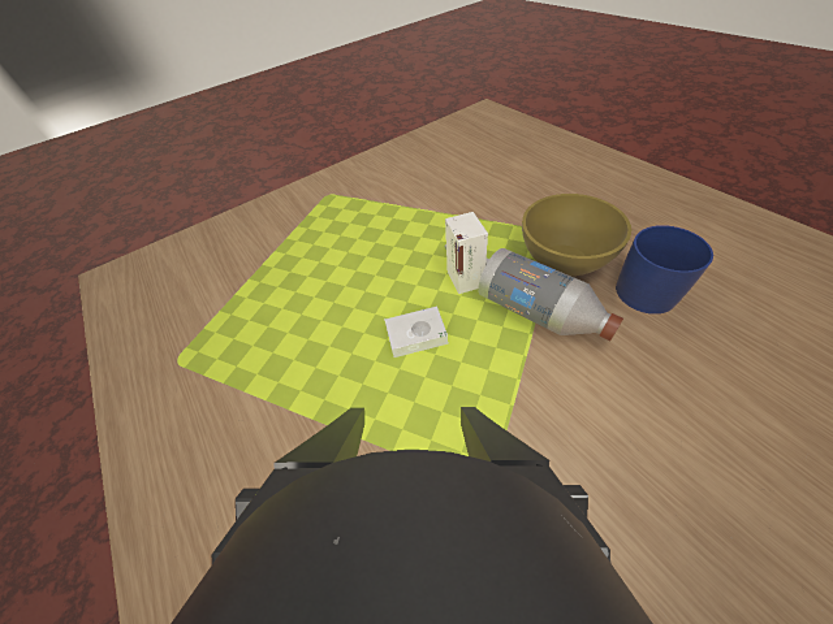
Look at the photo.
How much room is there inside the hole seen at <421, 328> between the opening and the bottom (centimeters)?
1
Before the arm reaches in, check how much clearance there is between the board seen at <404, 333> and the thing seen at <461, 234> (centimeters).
5
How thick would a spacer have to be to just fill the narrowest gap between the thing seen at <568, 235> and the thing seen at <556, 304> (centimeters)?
1
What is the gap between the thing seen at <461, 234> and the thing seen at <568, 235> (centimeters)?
6
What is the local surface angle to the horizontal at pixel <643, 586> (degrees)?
0
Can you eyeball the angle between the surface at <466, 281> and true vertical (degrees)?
0
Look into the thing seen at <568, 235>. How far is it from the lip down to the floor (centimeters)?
6
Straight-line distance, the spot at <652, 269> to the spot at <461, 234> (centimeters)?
22
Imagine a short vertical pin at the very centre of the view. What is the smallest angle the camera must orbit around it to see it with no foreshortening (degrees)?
51
